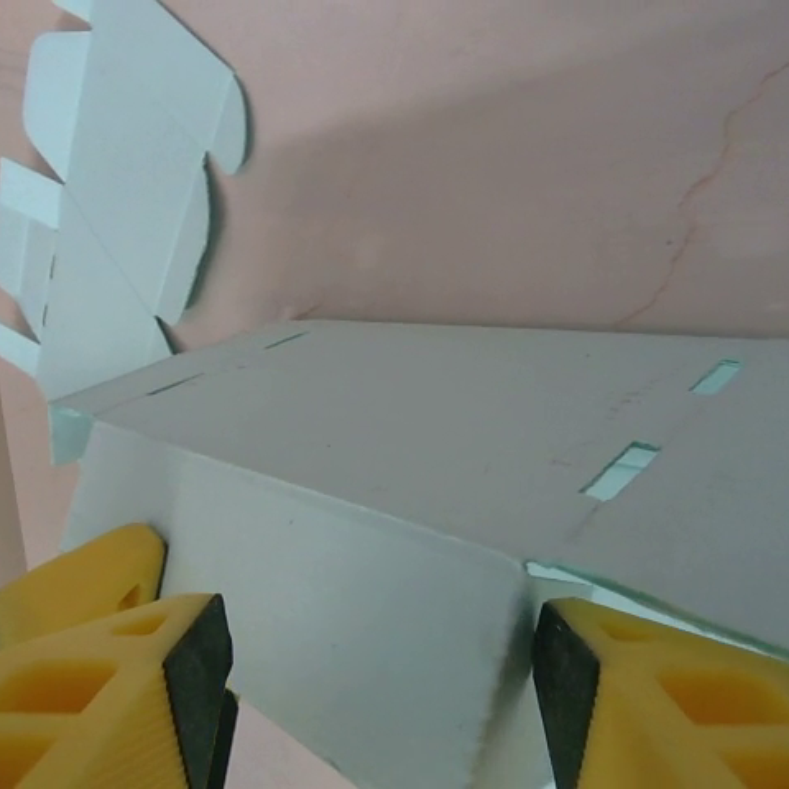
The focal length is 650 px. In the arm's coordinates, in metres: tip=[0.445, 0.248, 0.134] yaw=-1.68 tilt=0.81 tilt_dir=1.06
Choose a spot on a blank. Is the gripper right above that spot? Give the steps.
Blank: at (114, 198)
Going straight down, the gripper lands at: (408, 611)
Error right in the picture ≈ -0.328 m
Error up in the picture ≈ 0.096 m
Picture right, in the arm's axes = (cos(yaw), sin(yaw)) = (cos(-1.68), sin(-1.68)) = (-0.109, -0.994)
Picture up, in the arm's axes = (-sin(yaw), cos(yaw)) = (0.994, -0.109)
Move = error right · picture right + error up · picture up = -0.328 · (-0.109, -0.994) + 0.096 · (0.994, -0.109) = (0.131, 0.316) m
Target = tip + move = (0.445, 0.248) + (0.131, 0.316) = (0.576, 0.564) m
Distance to move = √(0.131² + 0.316²) = 0.342 m
Lined up (within 0.02 m)? 0.342 ≥ 0.02, so no
